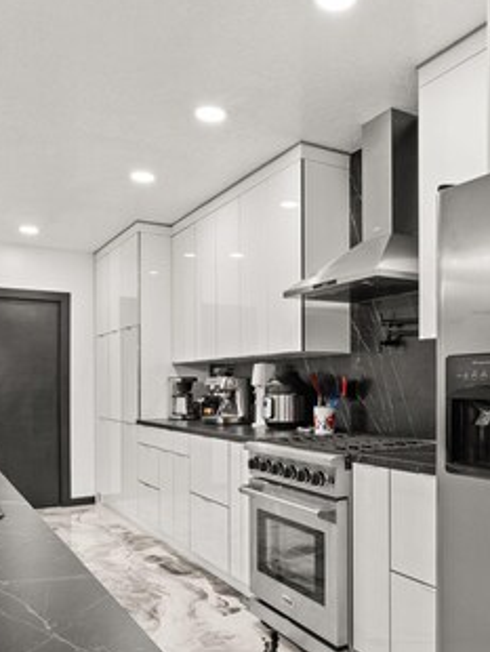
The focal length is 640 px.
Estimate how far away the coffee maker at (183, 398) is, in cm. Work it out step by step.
Endpoints: (185, 376), (185, 420)
Physical size ≈ 34.5 cm
Size in the image = 420 - 376 = 44 px
Depth = focal length * physical size / size in the image = 640 * 34.5 / 44 = 501.8 cm
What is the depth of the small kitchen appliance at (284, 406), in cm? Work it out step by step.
Endpoints: (263, 408), (312, 408)
Physical size ≈ 28.9 cm
Size in the image = 312 - 263 = 49 px
Depth = focal length * physical size / size in the image = 640 * 28.9 / 49 = 377.5 cm
